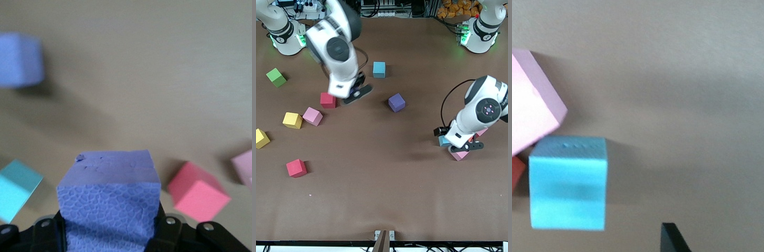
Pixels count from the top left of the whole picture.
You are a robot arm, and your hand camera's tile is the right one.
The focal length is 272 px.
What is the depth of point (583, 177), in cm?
20.6
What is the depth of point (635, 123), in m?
0.26
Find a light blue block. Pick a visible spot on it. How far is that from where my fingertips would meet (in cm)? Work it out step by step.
Where the fingertips would meet: at (581, 236), depth ≈ 16.4 cm
Light blue block: at (568, 183), depth ≈ 20.8 cm
Ahead = object depth - fingertip depth = 20.8 - 16.4 = 4.4 cm
Right of the fingertips ≈ -1.3 cm
Down from the fingertips ≈ -2.4 cm
Straight-line distance = √(ahead² + right² + down²) = √(4.4² + (-1.3)² + (-2.4)²) = 5.2 cm
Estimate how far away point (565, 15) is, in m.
0.23
